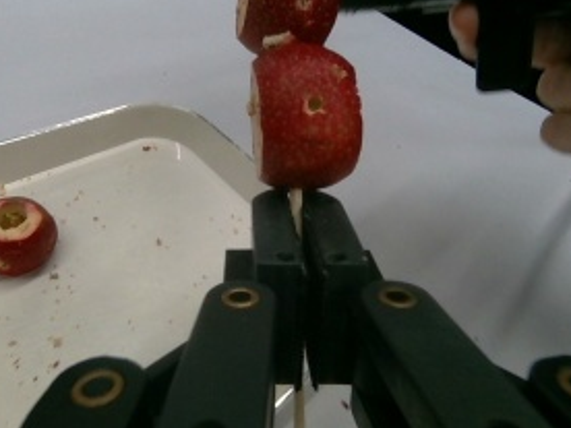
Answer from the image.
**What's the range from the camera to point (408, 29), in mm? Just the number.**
479

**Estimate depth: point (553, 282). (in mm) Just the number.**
257

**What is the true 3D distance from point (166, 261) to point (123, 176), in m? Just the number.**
0.052

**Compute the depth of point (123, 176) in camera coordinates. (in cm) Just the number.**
20.7

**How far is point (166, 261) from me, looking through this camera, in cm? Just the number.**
18.2

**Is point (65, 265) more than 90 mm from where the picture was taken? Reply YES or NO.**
YES

